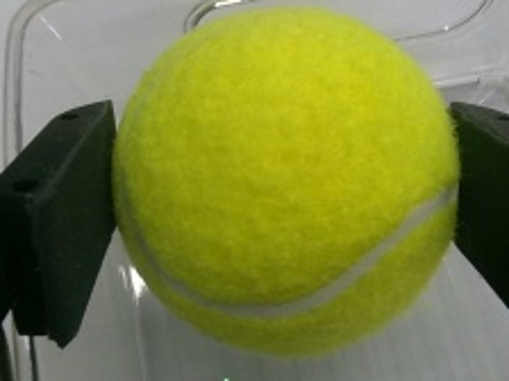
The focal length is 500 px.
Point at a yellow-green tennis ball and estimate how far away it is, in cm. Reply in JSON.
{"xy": [282, 180], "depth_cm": 6.4}
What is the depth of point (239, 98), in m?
0.067
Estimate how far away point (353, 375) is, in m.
0.146
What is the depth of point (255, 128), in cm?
6.6
